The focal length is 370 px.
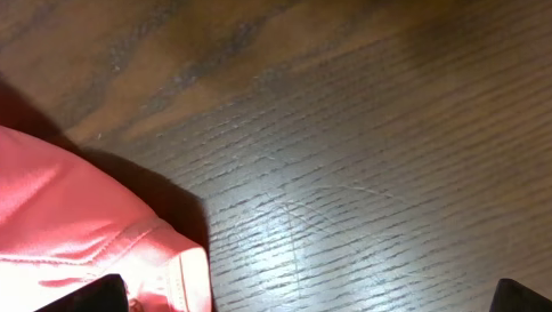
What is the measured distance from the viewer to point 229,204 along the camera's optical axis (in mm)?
164

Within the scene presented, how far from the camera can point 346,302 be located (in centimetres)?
17.2

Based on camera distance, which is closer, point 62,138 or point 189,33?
point 189,33

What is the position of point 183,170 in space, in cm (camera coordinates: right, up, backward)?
(-3.9, -0.6, -16.2)

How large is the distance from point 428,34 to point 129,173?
5.28 inches

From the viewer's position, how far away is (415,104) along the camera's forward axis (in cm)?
14.1

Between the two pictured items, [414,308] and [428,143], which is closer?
[428,143]

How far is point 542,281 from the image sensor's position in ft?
0.512

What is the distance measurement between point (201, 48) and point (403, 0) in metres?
0.077

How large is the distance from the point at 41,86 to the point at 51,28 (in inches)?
0.95

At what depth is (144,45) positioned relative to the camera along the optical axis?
0.487ft

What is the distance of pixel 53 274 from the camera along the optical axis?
5.70 inches

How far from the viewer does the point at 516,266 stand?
0.510 feet

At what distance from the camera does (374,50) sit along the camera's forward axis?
5.41 inches

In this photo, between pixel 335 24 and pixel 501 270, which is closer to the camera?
pixel 335 24

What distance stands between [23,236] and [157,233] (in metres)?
0.046

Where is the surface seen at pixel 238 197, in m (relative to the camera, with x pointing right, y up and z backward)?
(-0.016, -0.018, -0.162)

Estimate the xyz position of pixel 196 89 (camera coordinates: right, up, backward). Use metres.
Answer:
(-0.031, 0.026, -0.151)

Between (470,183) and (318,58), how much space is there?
8.1cm

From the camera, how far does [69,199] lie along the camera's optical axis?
150 millimetres

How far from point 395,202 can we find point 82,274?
0.419ft
